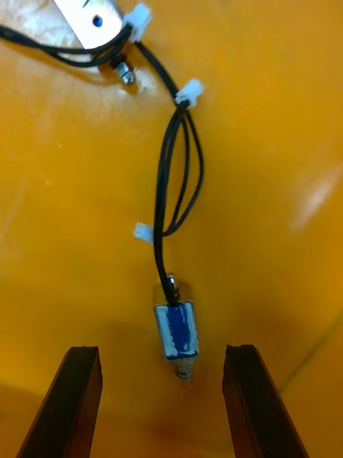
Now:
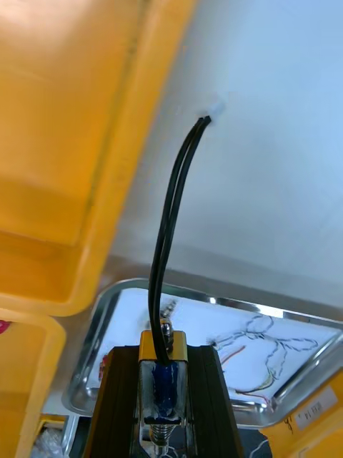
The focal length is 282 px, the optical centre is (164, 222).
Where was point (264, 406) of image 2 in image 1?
out of view
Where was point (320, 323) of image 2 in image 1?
out of view
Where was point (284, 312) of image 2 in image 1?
out of view
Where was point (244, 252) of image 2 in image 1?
out of view
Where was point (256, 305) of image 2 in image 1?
out of view
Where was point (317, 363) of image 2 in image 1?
out of view
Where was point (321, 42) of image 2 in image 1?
out of view
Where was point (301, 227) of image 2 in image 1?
out of view
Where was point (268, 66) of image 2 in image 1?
out of view
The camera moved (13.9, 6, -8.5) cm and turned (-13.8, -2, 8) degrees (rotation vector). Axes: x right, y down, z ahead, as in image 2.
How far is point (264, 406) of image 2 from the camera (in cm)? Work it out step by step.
In image 1: out of view, so can't triangulate
Depth ≈ 45.7 cm
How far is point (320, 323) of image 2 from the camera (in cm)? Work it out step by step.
In image 1: out of view, so can't triangulate
Depth ≈ 33.7 cm
